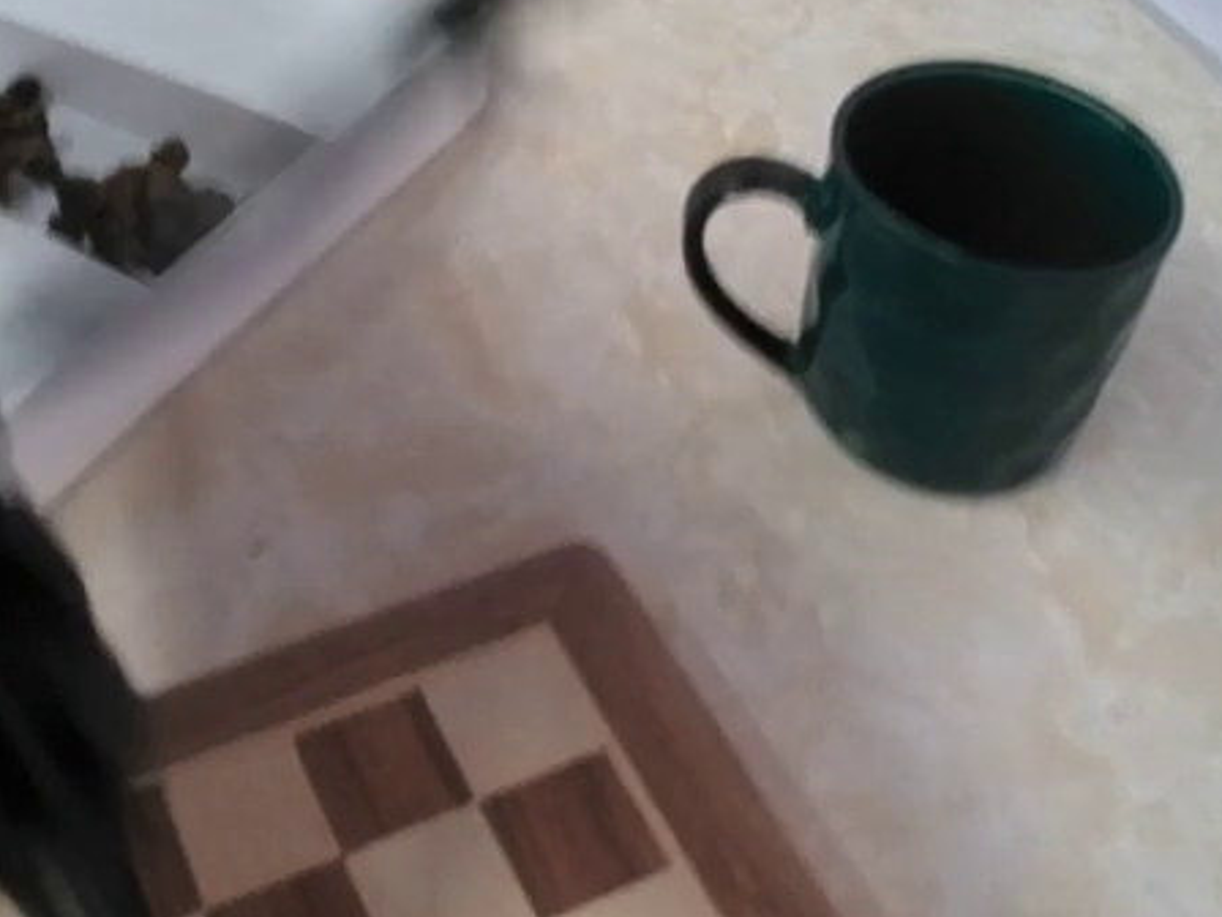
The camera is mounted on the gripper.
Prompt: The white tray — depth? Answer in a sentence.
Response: That's 491 mm.

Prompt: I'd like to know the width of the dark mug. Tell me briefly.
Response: 110 mm wide.

